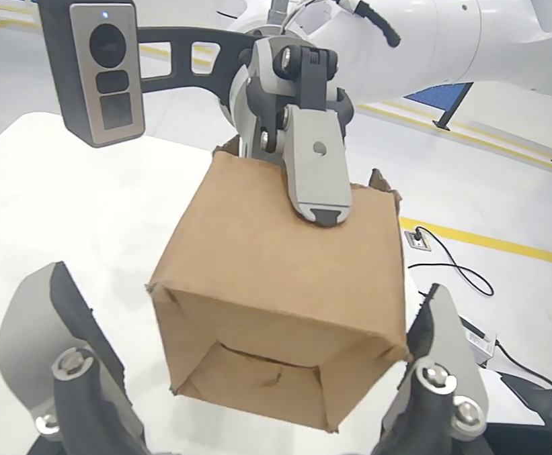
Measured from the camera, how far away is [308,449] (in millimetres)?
244

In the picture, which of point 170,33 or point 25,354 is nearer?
point 25,354

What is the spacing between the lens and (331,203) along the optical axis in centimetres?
11.5

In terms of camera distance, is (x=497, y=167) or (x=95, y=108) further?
(x=497, y=167)

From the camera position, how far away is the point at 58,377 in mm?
67

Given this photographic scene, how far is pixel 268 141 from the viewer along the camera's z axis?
0.14 metres

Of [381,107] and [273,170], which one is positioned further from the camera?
[381,107]

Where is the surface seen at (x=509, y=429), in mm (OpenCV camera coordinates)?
(471, 400, 591)

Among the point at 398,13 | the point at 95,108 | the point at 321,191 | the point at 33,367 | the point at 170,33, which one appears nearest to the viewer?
the point at 33,367

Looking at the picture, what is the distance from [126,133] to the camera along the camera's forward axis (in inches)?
6.86

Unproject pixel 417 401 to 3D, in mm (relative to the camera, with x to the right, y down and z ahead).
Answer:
(34, 41, 72)

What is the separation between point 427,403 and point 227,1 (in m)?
0.29

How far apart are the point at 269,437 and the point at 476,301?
153.5 centimetres

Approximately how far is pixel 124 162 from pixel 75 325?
0.43 meters

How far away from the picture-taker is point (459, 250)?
5.688ft

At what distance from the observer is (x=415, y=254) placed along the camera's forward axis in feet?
5.28

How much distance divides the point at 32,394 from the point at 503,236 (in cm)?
238.0

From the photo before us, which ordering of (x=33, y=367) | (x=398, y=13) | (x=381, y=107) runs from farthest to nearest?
(x=381, y=107), (x=398, y=13), (x=33, y=367)

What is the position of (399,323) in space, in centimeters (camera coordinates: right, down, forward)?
(3.6, 2.8, 9.3)

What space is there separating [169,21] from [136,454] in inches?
124.68

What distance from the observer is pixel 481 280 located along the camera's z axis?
1.59m

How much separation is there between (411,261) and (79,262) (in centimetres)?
151.5

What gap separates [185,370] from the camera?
12.3 centimetres
